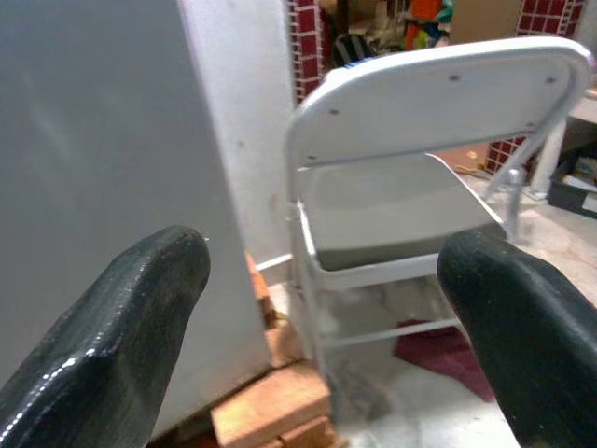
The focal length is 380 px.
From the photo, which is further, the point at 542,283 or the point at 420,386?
the point at 420,386

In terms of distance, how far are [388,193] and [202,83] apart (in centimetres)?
50.2

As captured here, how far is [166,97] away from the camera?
39.8 cm

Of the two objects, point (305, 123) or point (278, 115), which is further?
point (278, 115)

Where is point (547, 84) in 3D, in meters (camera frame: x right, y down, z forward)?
(0.324, -0.184, 0.499)

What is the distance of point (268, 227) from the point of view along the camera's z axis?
1.032 meters

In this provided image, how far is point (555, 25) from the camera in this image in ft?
3.863

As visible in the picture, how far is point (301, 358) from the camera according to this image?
2.448ft

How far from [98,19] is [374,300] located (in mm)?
911

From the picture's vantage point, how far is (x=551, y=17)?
1.176 meters

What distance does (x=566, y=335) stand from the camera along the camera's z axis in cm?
6.1

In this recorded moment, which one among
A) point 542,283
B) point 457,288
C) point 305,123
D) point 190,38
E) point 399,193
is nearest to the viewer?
point 542,283

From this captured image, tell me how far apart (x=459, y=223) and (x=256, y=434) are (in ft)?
1.742

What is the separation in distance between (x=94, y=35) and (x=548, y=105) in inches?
22.73

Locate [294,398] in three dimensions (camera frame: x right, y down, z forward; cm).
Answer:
(-1.4, 31.6, 68.6)

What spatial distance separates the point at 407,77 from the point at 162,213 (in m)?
0.328

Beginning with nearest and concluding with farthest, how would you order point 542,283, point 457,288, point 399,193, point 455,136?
point 542,283
point 457,288
point 455,136
point 399,193

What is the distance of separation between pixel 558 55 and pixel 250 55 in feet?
1.905

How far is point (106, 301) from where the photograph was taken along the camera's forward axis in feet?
0.208

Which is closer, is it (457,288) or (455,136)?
(457,288)

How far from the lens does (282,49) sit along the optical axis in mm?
843

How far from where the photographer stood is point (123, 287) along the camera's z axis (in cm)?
6.7

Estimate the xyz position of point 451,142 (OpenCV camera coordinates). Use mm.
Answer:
(232, -126, 587)
